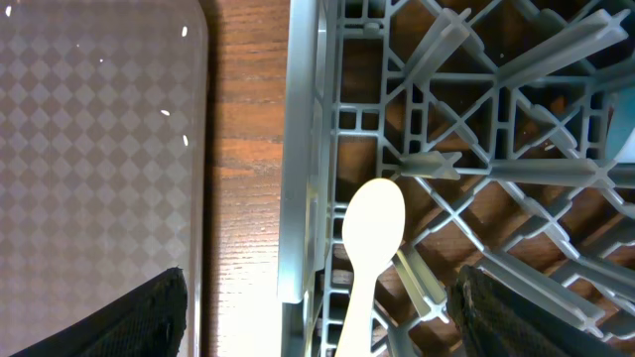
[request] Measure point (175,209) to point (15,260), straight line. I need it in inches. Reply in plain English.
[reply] Going straight from point (175,209) to point (15,260) covers 5.2 inches.
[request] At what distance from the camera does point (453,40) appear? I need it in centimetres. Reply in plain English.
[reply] The distance between the lens and point (453,40) is 12.0 centimetres.
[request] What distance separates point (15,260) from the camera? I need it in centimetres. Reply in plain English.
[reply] Point (15,260) lies at roughly 23.8 centimetres from the camera.
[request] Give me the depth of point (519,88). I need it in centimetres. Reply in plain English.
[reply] Point (519,88) is at a depth of 19.2 centimetres.
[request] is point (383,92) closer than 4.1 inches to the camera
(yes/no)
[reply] no
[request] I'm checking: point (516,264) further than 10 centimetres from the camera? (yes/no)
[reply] yes
